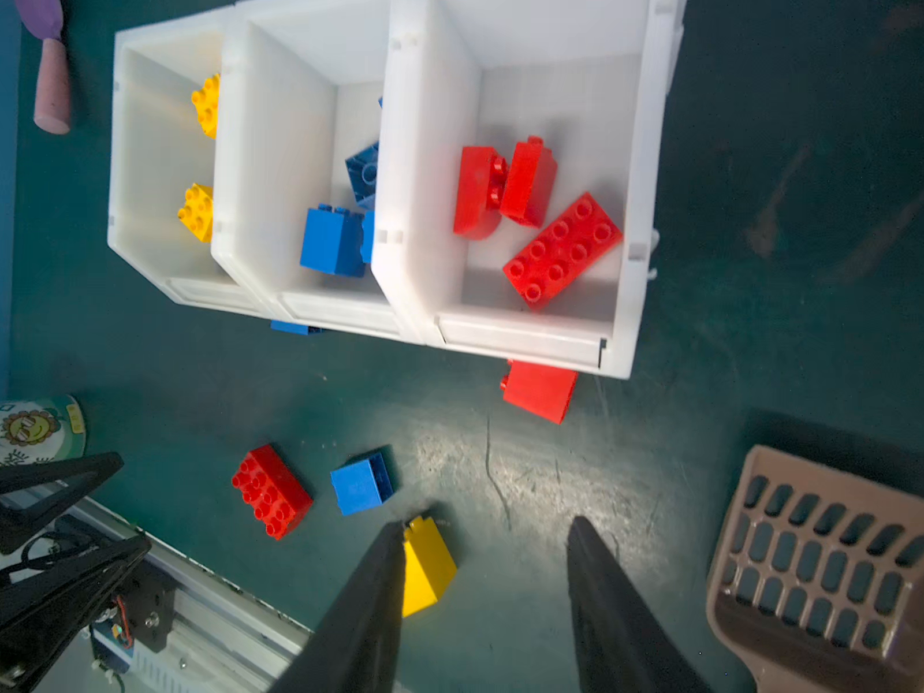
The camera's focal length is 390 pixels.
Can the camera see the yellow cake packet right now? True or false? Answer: False
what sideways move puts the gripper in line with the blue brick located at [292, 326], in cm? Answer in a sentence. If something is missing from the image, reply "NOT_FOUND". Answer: Taken left-right from the claw, the blue brick located at [292, 326] is located 14.0 centimeters left.
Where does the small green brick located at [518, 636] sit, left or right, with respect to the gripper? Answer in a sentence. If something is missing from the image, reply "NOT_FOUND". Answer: NOT_FOUND
